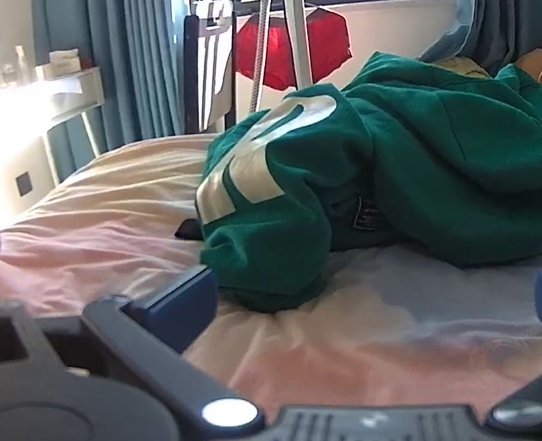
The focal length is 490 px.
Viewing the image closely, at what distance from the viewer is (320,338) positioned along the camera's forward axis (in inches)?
13.99

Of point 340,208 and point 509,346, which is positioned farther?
point 340,208

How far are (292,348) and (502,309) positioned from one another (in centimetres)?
16.5

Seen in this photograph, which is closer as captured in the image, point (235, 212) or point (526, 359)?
point (526, 359)

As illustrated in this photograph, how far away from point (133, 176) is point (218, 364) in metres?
0.42

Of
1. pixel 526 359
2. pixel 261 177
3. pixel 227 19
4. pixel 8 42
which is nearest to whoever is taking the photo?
pixel 526 359

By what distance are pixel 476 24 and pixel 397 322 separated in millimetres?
1528

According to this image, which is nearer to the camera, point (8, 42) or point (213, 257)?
point (213, 257)

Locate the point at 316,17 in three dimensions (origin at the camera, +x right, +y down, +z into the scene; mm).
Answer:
(129, -636, 1477)

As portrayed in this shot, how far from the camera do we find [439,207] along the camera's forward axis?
43.6 cm

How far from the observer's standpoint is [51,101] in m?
1.74

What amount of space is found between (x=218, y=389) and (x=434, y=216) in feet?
1.30

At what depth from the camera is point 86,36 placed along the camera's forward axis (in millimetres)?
1999

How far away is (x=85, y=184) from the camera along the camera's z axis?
2.356ft

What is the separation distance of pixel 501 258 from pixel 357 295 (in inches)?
5.46

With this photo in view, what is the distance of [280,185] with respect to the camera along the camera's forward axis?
39.7cm

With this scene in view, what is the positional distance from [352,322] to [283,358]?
0.210 feet

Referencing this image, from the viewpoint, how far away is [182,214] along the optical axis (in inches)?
23.27

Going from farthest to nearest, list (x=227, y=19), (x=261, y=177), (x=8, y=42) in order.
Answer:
(x=8, y=42)
(x=227, y=19)
(x=261, y=177)

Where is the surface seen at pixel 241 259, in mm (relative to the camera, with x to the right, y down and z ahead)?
(-24, 31, 400)

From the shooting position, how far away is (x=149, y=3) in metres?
1.86

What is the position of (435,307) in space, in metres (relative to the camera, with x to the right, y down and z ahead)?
(0.126, 0.071, 0.374)

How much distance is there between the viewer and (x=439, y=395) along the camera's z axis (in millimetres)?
290
